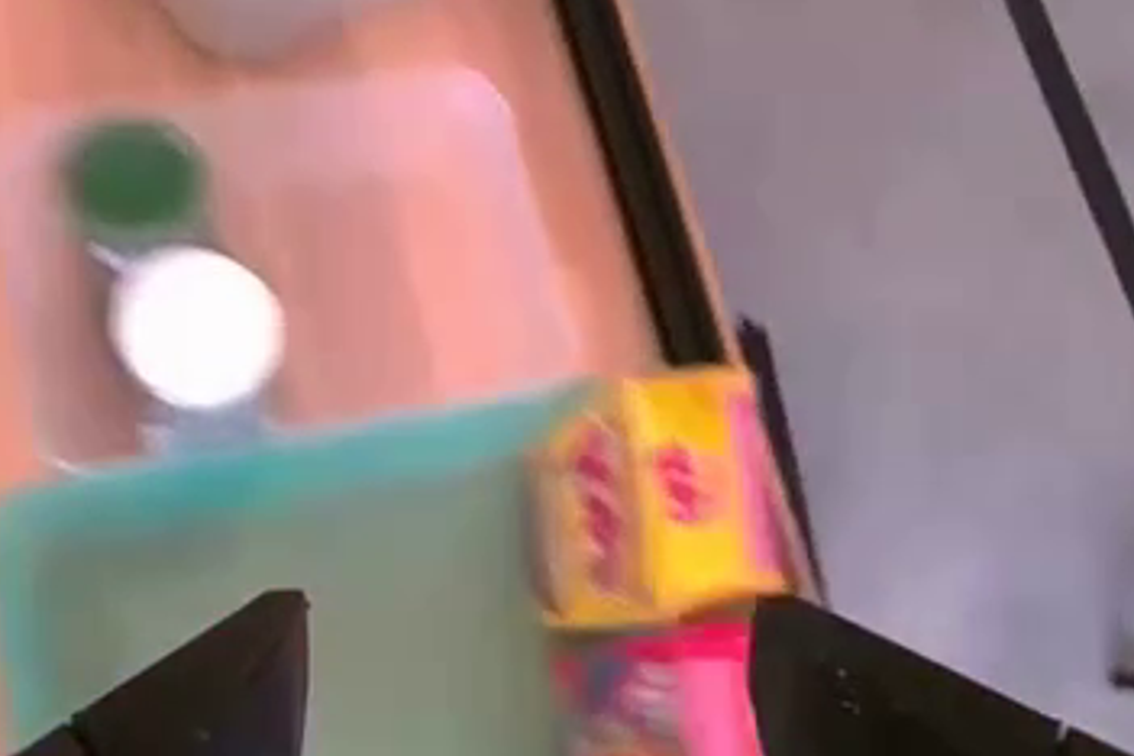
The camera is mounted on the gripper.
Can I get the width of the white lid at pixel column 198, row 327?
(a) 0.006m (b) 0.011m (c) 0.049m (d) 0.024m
(c)

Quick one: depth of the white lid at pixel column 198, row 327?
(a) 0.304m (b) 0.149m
(a)

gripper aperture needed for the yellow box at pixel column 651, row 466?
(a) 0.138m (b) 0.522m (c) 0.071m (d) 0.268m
(c)

